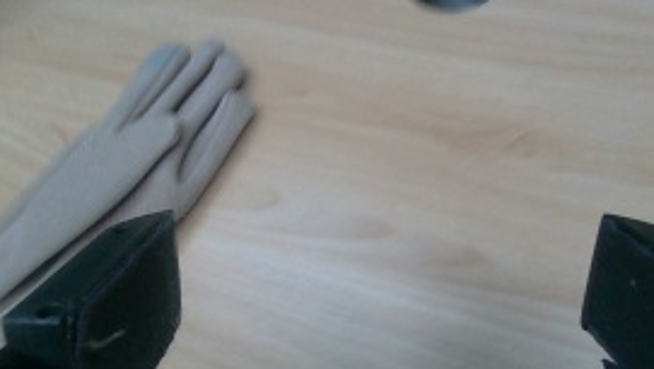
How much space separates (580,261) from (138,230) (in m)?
0.16

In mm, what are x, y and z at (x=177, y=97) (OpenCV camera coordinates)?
(-72, -41, 255)

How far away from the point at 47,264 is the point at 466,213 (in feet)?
0.58

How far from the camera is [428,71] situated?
0.26 metres

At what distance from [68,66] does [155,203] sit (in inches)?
5.57

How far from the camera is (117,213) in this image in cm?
21.8

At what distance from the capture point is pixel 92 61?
31.0cm

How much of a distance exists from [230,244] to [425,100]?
0.370 feet

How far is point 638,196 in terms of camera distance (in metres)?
0.20

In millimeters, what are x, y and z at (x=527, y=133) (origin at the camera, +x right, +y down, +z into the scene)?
(86, -22, 227)

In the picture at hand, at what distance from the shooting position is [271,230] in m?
0.22

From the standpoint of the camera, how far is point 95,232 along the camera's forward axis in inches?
8.51

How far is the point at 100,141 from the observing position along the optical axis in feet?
0.80

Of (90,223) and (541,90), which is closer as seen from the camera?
(90,223)

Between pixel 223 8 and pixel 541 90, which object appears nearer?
pixel 541 90

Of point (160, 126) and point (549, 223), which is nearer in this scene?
point (549, 223)

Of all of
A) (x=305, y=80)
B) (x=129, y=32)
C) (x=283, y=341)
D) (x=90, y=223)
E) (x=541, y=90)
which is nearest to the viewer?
(x=283, y=341)

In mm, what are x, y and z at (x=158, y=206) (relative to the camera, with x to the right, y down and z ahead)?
(-71, 9, 220)

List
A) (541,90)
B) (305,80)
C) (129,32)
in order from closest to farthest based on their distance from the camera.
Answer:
(541,90), (305,80), (129,32)

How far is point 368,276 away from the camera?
19.6 cm

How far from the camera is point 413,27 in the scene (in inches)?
11.18

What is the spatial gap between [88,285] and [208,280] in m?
0.14
